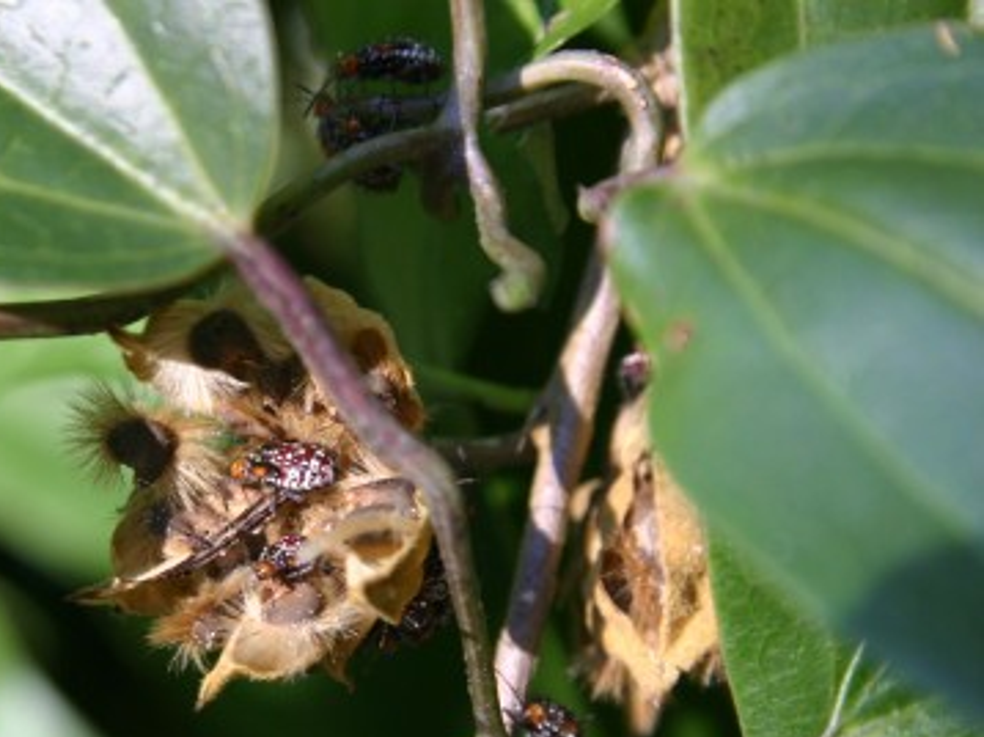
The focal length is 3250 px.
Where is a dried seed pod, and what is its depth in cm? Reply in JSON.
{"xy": [265, 496], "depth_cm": 23.3}
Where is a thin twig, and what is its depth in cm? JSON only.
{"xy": [570, 383], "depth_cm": 25.7}
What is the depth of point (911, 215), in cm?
19.9
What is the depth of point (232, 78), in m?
0.223
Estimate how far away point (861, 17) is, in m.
0.235
